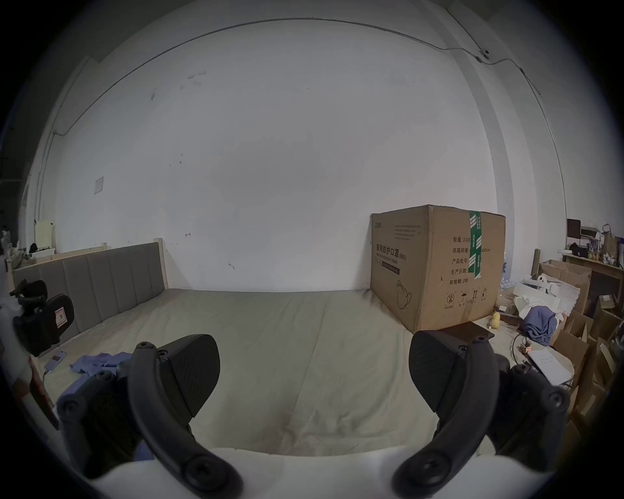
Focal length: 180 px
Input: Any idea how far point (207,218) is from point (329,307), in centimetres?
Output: 95.1 centimetres
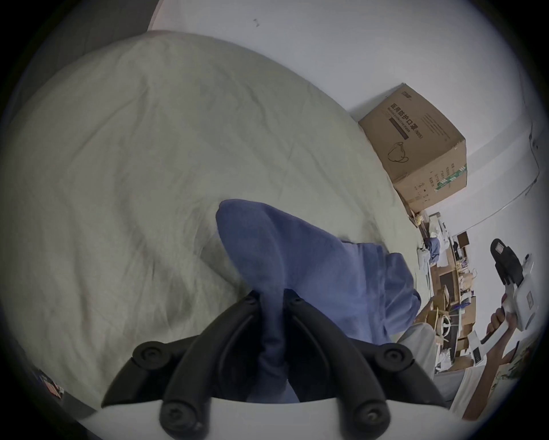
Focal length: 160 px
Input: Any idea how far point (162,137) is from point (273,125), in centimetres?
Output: 17.9 centimetres
